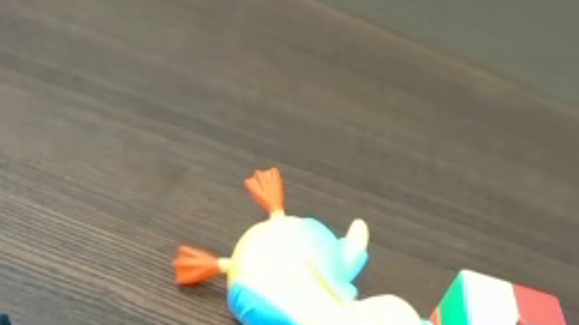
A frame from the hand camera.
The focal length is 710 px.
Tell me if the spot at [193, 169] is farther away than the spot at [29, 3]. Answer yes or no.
No
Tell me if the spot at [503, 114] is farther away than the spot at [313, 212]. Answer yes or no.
Yes
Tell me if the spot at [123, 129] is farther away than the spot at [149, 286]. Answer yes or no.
Yes
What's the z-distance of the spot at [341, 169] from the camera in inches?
17 inches
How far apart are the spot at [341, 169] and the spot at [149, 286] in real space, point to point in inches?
6 inches
